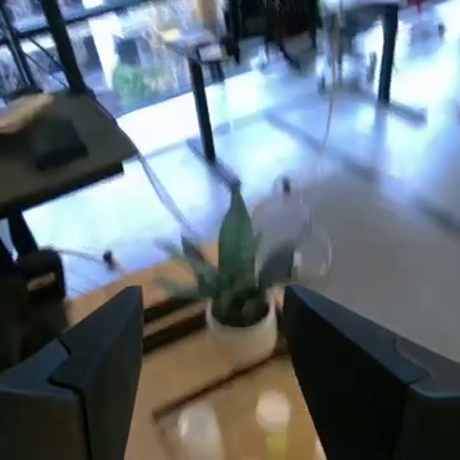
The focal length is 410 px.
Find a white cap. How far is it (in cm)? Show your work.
Position in the image: (272, 410)
Edges: (273, 390), (273, 431)
Apparent span = 431 − 390 = 41 px
Actual span ≈ 5.4 cm
Depth = focal length × actual span / apparent span = 410 × 5.4 / 41 = 54.0 cm
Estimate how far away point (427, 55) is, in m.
3.67
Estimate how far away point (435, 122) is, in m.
2.77
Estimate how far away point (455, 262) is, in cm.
178.8
